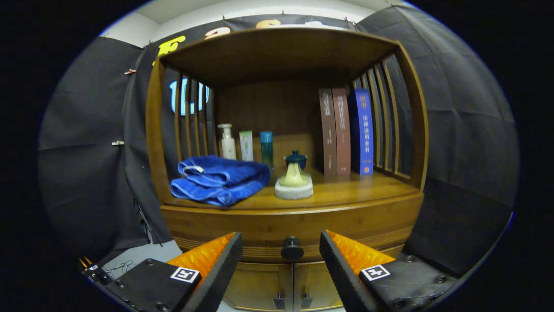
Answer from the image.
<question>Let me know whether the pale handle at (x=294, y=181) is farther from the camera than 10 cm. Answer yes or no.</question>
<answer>yes</answer>
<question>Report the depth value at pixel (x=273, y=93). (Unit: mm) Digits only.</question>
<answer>582</answer>
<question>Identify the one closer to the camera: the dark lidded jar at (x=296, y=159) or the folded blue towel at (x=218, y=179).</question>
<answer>folded blue towel</answer>
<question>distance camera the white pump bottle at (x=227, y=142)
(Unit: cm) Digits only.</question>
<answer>51.4</answer>
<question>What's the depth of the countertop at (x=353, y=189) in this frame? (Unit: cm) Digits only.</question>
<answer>30.5</answer>
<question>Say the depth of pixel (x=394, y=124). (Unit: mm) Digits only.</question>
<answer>321</answer>
